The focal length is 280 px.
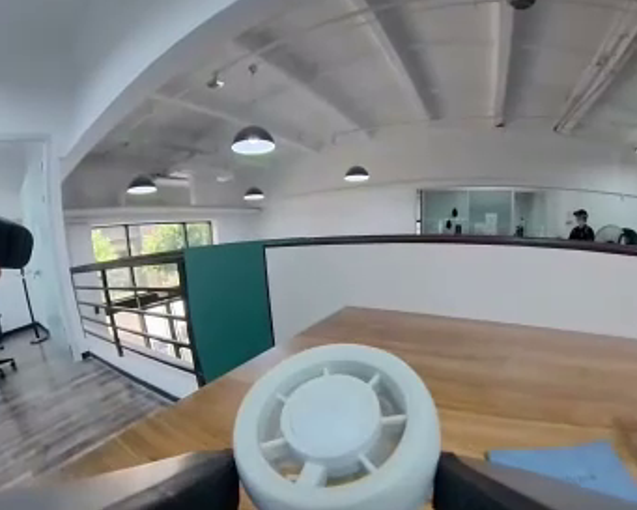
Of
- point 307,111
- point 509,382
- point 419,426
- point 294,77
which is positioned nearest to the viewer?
point 419,426

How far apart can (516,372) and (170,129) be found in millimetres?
6506

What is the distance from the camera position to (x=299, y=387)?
90mm

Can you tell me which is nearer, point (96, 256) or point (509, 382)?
point (509, 382)

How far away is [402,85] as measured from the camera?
4.524 meters

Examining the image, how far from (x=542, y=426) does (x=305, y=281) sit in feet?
2.801

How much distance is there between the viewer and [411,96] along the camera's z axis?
191.43 inches

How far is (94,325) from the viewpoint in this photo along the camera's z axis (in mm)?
2970

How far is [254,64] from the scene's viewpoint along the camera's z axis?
3.874 metres

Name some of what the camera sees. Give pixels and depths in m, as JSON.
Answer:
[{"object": "fan", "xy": [337, 441], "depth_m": 0.069}]

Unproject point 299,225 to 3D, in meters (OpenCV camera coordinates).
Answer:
(-0.490, -0.787, 7.518)

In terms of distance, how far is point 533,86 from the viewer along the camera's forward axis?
3.803 m

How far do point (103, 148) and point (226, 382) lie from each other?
6.902 m

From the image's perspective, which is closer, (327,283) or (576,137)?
(327,283)

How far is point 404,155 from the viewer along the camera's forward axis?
248.49 inches

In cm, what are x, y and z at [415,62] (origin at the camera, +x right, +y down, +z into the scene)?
(146.0, -315.5, 413.4)

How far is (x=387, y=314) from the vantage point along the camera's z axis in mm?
815

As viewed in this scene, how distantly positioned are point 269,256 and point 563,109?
618.1 centimetres
